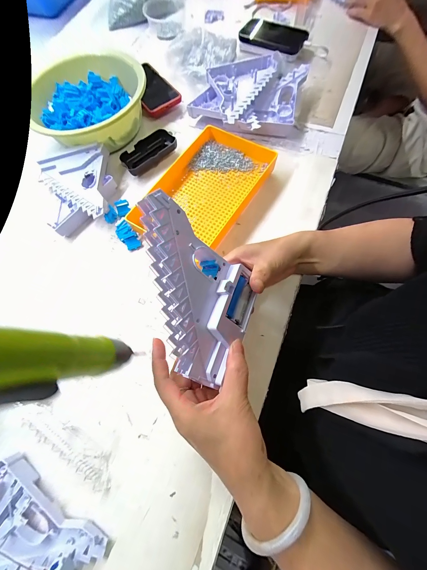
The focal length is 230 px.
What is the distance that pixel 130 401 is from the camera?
0.32 metres

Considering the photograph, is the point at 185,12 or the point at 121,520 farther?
the point at 185,12

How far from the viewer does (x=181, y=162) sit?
428mm

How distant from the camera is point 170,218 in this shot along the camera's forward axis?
22.2 centimetres

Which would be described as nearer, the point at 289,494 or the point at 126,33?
the point at 289,494

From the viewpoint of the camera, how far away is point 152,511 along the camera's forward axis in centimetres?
27.8

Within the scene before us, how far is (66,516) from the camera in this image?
0.902 ft

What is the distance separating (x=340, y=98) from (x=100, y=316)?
630 millimetres

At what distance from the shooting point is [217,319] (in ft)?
0.78

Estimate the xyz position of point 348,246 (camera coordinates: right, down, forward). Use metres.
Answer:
(0.188, -0.053, 0.323)

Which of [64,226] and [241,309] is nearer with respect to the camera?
[241,309]

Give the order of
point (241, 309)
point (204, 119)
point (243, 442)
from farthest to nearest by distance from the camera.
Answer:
point (204, 119), point (241, 309), point (243, 442)

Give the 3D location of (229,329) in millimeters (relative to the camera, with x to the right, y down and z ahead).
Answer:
(17, 47, 246)

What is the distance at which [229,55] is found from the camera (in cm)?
47.3

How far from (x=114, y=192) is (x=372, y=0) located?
29.57 inches

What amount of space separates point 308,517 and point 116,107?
693 mm

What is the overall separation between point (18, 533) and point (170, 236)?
0.37 meters

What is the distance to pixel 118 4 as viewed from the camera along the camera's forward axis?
60.6 centimetres

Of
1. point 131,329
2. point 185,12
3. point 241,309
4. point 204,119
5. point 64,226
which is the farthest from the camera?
point 185,12

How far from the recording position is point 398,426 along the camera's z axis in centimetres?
17.4

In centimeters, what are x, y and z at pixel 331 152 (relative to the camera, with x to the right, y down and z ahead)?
(22.3, -25.0, 44.1)

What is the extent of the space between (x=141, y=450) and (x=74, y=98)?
62.9 centimetres

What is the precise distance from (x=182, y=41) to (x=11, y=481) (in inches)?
32.04
